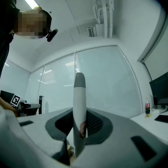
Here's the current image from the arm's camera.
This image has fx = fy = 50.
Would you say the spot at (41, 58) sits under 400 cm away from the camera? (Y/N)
Y
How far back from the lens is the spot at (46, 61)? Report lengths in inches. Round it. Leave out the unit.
55
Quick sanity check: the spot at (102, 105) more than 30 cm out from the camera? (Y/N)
Y
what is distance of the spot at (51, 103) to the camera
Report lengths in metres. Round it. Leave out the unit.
0.89
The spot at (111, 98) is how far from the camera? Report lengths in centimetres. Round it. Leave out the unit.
69
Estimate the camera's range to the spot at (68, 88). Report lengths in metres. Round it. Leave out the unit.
0.91
